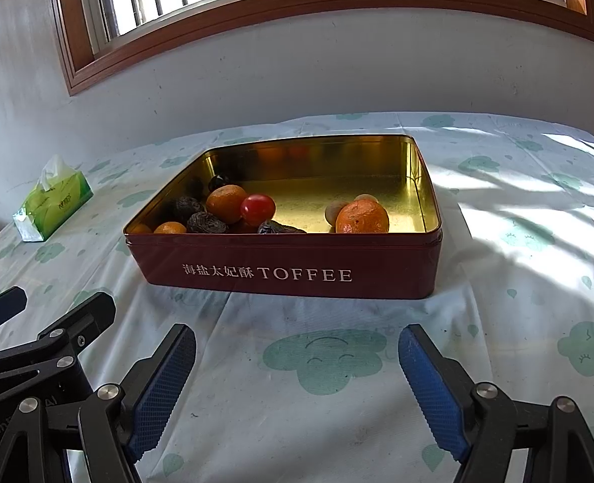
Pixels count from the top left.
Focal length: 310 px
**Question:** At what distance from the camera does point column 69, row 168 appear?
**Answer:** around 15.8 in

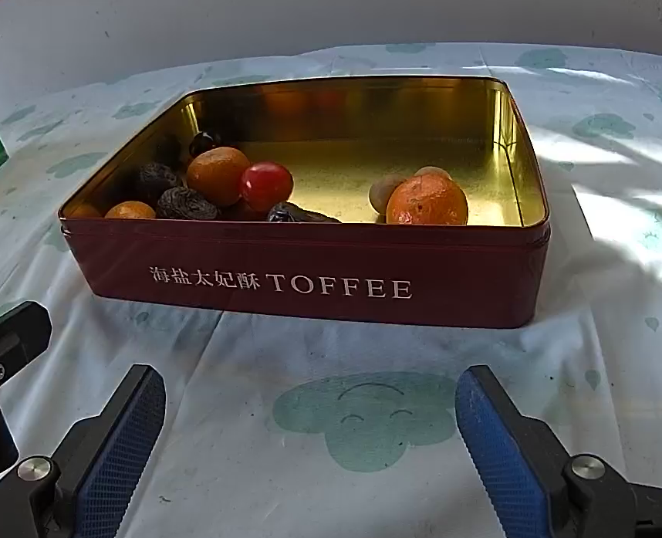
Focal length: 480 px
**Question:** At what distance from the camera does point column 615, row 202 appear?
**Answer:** around 9.8 in

